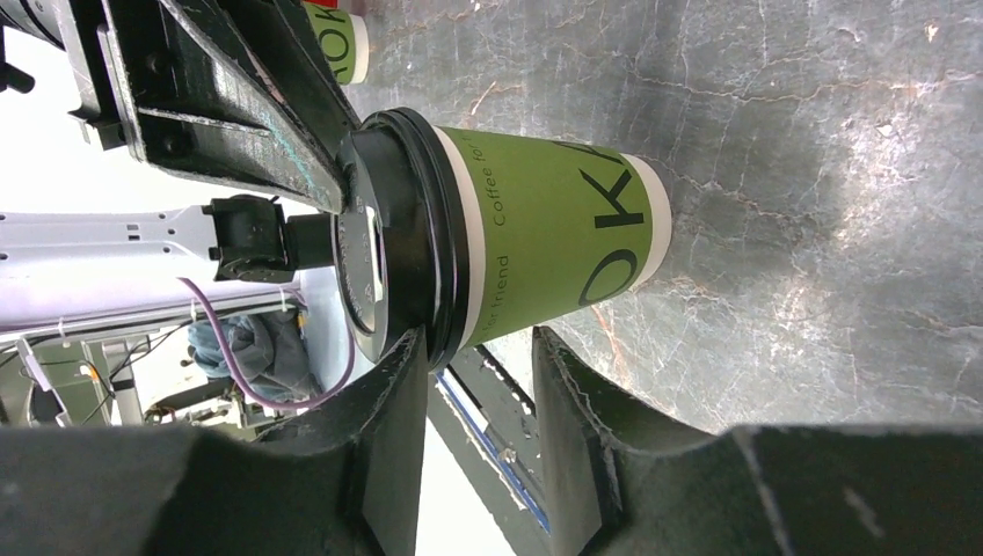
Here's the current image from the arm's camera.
The left/right gap between the gripper fingers and the cup near (546, 232) measures 2.0 cm to the right.
In camera coordinates, the cup near (546, 232) has a depth of 15.7 cm.
